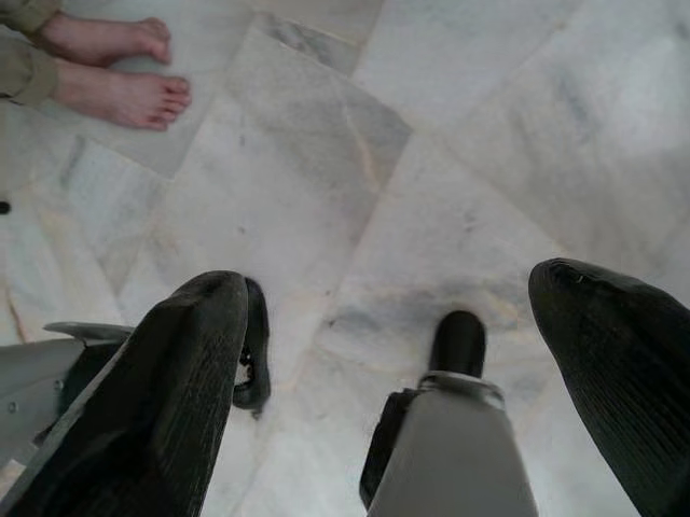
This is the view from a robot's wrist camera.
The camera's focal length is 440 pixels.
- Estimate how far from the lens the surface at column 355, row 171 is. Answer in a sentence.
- I'd estimate 68.2 centimetres.
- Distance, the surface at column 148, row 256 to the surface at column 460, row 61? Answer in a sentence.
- The distance is about 59.4 centimetres.
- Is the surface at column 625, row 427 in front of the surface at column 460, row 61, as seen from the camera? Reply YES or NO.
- YES
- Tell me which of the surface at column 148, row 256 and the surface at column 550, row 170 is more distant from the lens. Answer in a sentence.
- It would be the surface at column 148, row 256.
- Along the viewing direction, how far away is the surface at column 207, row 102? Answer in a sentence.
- It's about 72.7 centimetres away.
